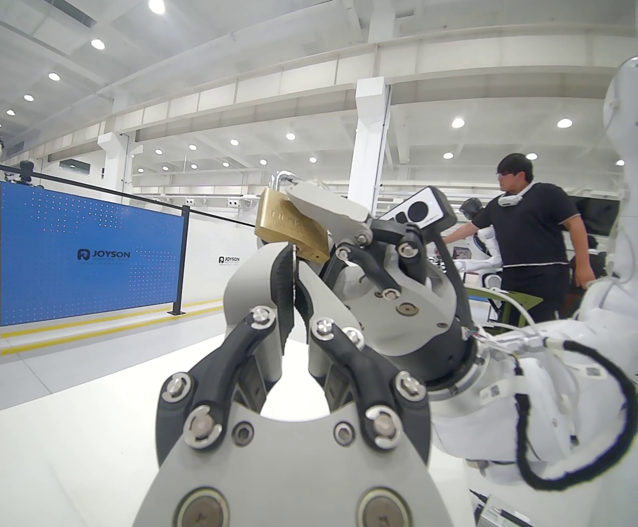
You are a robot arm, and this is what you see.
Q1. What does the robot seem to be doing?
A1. Two robot grippers appear to be handling a lock together, perhaps passing it from one to the other.

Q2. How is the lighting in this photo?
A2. The space is brightly and evenly lit by many ceiling lights, with a wide-angle view.

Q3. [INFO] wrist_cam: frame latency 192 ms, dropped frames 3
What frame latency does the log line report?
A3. 192 ms

Q4. The surface at (133, 430) and the surface at (119, 356): which is further from the camera?
A4. The farther one is the surface at (119, 356).

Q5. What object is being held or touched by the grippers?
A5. A brass padlock

Q6. From the camera, how far is the brass padlock at (291, 226) in meters?
A6. Its depth is about 0.13m.

